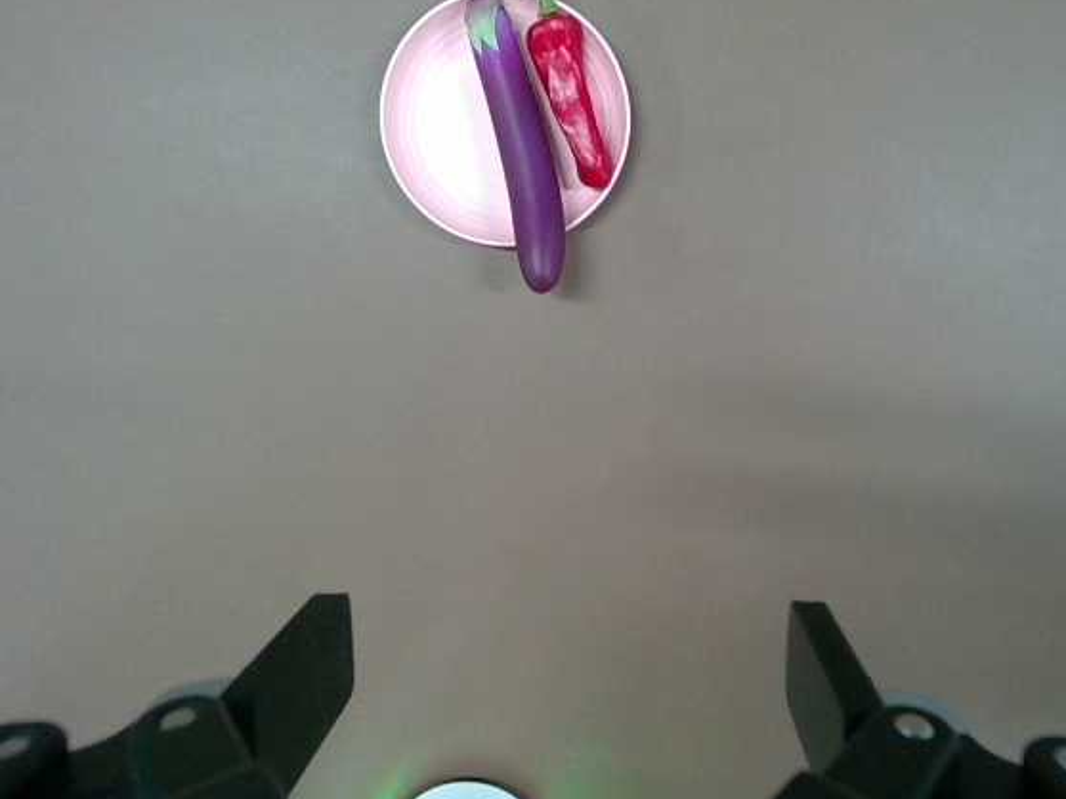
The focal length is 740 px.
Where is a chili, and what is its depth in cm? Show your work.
Position in the image: (572, 90)
Endpoints: (541, 78), (585, 64)
Apparent size = sqrt((585 - 541)**2 + (78 - 64)**2) = 46 px
Physical size ~ 3.6 cm
Depth = focal length * physical size / apparent size = 740 * 3.6 / 46 = 57.9 cm
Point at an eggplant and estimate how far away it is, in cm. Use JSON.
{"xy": [520, 125], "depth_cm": 55.3}
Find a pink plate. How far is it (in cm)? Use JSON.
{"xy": [430, 119], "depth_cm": 60.1}
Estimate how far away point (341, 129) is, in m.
0.61
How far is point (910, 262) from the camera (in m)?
0.64
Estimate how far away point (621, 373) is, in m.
0.65
